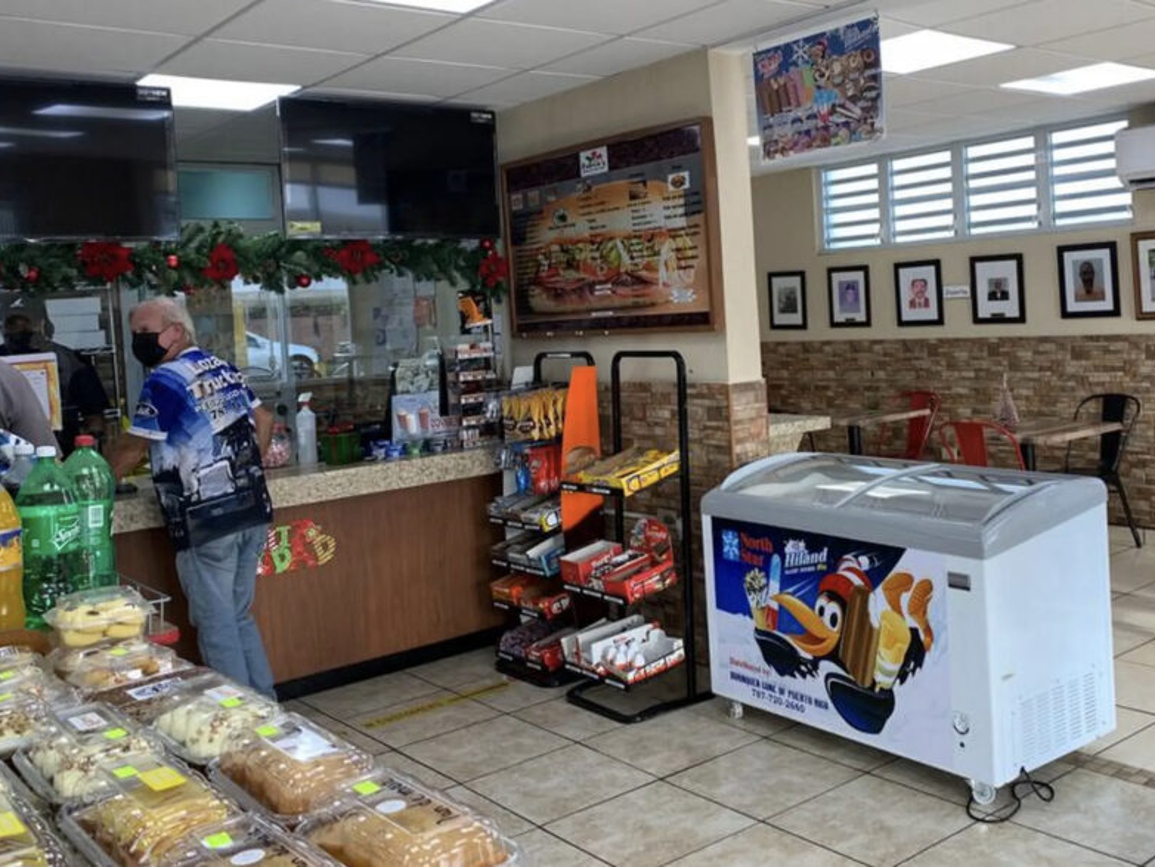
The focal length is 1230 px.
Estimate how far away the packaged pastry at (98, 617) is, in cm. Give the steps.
Edges: (48, 625), (151, 607)
True size ≈ 24.5 cm
Size in the image = √((151 − 48)² + (625 − 607)²) = 105 px
Distance from the camera = focal length × true size ÷ size in the image = 1230 × 24.5 ÷ 105 = 287.0 cm
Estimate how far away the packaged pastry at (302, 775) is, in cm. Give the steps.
Edges: (211, 768), (373, 764)
True size ≈ 26.6 cm
Size in the image = √((373 − 211)² + (768 − 764)²) = 162 px
Distance from the camera = focal length × true size ÷ size in the image = 1230 × 26.6 ÷ 162 = 202.0 cm
